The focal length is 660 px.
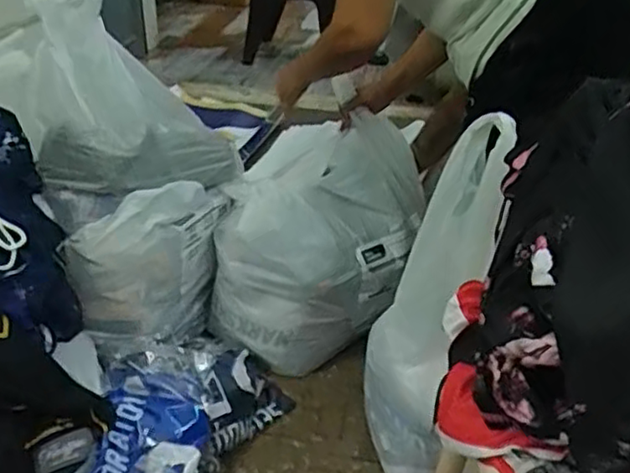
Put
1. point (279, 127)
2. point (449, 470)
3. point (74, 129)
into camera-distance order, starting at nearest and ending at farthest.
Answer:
1. point (449, 470)
2. point (74, 129)
3. point (279, 127)

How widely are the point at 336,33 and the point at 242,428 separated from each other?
0.724 m

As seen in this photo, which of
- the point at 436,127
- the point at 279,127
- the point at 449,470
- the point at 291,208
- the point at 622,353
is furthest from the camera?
the point at 279,127

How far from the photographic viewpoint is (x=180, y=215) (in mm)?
1258

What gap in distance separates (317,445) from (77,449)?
1.443ft

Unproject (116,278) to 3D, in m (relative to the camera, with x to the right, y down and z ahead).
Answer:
(-0.363, 0.076, 1.203)

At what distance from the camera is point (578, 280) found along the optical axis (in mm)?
542

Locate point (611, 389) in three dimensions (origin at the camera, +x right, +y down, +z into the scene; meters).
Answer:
(0.228, 0.118, 0.508)

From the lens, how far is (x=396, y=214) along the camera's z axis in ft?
4.459

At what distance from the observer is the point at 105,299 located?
1216 millimetres

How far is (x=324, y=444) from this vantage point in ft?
4.081

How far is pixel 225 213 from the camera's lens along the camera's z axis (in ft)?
4.636

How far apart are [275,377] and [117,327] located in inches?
13.29

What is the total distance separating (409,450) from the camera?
109.8 centimetres

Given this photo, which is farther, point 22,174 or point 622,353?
point 22,174

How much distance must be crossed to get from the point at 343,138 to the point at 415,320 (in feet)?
1.590

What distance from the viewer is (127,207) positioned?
1.191 meters

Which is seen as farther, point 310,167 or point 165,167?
point 310,167

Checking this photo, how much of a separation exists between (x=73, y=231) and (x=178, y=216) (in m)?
0.197

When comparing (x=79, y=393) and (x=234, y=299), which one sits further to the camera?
(x=234, y=299)

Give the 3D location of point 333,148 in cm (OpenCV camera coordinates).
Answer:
(4.0, -18.8, 141.4)

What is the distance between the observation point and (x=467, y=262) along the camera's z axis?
1.049 meters

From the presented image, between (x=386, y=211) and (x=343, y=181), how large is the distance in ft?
0.365
